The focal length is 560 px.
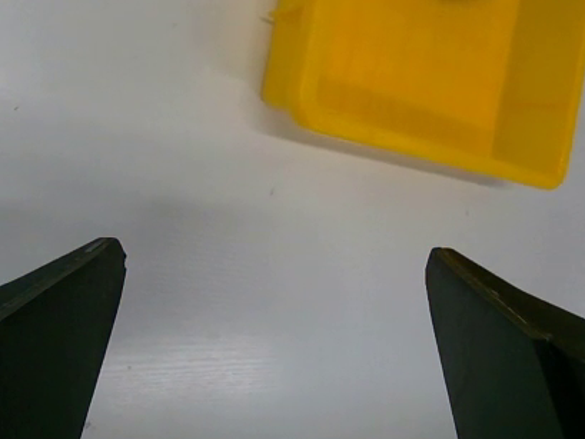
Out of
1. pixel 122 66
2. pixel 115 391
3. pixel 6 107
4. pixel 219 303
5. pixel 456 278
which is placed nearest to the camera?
pixel 456 278

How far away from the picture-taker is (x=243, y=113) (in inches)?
12.67

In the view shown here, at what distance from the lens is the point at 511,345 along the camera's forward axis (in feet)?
0.301

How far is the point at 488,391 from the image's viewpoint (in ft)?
0.335

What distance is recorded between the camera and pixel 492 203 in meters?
0.466

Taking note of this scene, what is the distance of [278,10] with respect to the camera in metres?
0.309

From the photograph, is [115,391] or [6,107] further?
[115,391]

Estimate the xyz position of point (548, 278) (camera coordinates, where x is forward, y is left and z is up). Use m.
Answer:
(0.530, -0.242, -0.055)

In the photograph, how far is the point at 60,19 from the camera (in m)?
0.259

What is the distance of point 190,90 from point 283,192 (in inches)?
3.35

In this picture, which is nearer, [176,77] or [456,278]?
[456,278]

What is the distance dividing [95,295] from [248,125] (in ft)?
0.676

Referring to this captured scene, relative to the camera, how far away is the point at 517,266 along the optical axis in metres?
0.499

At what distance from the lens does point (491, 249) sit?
47.4 cm

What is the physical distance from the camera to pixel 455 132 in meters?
0.422

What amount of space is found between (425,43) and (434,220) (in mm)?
131

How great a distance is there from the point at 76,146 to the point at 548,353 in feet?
0.807

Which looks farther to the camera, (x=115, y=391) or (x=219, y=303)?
(x=219, y=303)

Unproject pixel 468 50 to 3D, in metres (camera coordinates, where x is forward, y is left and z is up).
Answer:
(0.417, -0.133, 0.128)

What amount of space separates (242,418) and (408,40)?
27.2cm

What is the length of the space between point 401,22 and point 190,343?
0.818ft

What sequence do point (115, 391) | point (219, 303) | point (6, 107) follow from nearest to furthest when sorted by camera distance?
point (6, 107), point (115, 391), point (219, 303)

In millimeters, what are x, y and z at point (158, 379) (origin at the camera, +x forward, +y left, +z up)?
(319, 75, -89)
